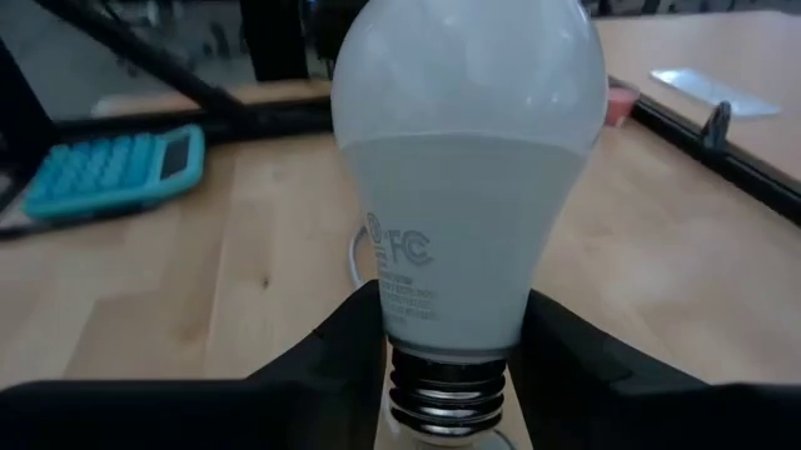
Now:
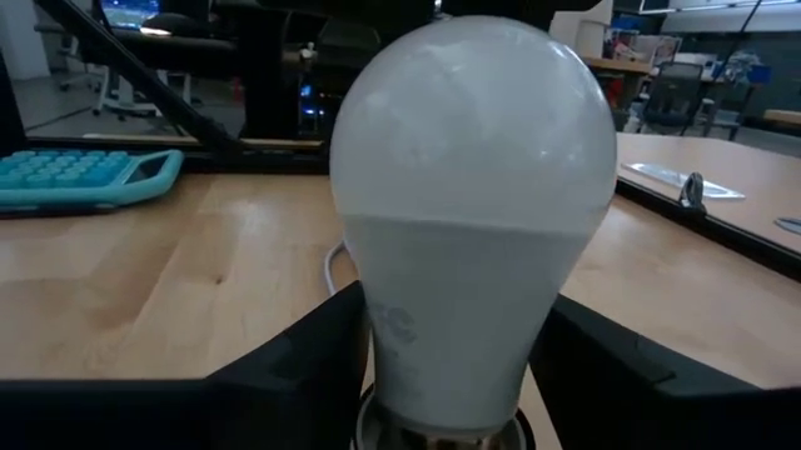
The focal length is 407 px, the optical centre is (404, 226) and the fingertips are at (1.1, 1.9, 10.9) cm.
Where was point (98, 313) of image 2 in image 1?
[175, 329]
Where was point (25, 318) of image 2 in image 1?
[121, 338]
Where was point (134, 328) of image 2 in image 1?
[208, 345]
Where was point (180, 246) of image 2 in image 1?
[225, 244]
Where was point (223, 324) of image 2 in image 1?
[279, 333]
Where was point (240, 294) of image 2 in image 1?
[286, 297]
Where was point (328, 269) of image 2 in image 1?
[353, 260]
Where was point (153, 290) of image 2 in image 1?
[214, 299]
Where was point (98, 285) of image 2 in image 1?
[167, 297]
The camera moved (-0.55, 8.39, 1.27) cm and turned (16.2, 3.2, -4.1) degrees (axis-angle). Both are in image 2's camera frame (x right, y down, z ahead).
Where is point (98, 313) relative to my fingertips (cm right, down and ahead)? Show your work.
In image 1: (175, 329)
Lens distortion: small
Without the rotation = (175, 329) rotated by (-16.2, -3.2, 4.1) degrees = (101, 450)
Parallax in y = 450 - 313 = 137 px
Pixels from centre = 450 - 226 = 224 px
Depth = (focal length * move down - pixels from centre * move ahead) / parallax = (407 * 8.39 - 224 * 1.27) / 137 = (3414.73 - 284.48) / 137 = 3130.25 / 137 = 22.8 cm
Right of the camera ≈ -17.4 cm
Down from the camera ≈ 4.9 cm
From the fingertips = (right, down, depth) - fingertips = (-17.4, 4.9, 22.8) - (1.1, 1.9, 10.9) = (-18.5, 3.0, 11.9) cm
If I closed now, would that point be between the fingertips? no
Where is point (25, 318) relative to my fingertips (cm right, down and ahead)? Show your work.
In image 1: (121, 338)
Lens distortion: small
Without the rotation = (121, 338) rotated by (-16.2, -3.2, 4.1) degrees = (33, 458)
Parallax in y = 458 - 318 = 140 px
Pixels from centre = 458 - 226 = 232 px
Depth = (focal length * move down - pixels from centre * move ahead) / parallax = (407 * 8.39 - 232 * 1.27) / 140 = (3414.73 - 294.64) / 140 = 3120.09 / 140 = 22.3 cm
Right of the camera ≈ -21.0 cm
Down from the camera ≈ 5.1 cm
From the fingertips = (right, down, depth) - fingertips = (-21.0, 5.1, 22.3) - (1.1, 1.9, 10.9) = (-22.1, 3.2, 11.4) cm
If I closed now, would that point be between the fingertips? no
